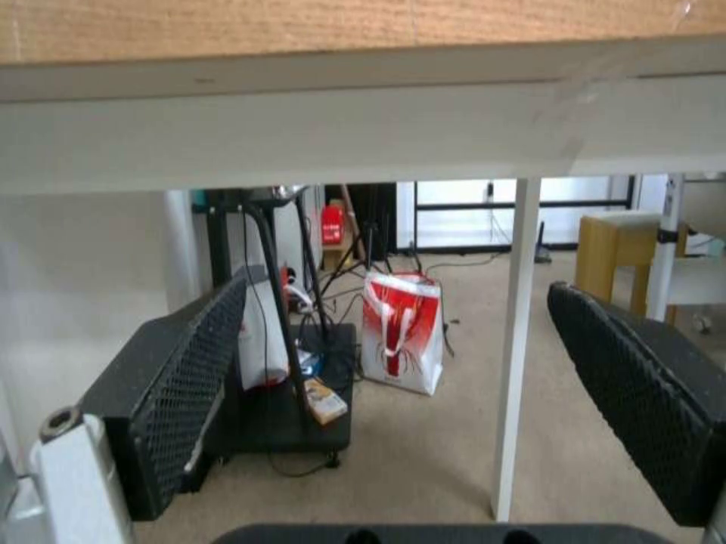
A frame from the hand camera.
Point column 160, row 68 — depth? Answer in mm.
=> 156
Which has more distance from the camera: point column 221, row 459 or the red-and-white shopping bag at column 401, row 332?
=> red-and-white shopping bag at column 401, row 332
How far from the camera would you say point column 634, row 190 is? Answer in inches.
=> 101.3
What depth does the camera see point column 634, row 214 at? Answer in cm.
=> 169.9
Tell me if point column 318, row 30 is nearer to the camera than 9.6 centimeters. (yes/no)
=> no
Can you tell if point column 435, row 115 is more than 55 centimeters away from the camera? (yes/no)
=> no
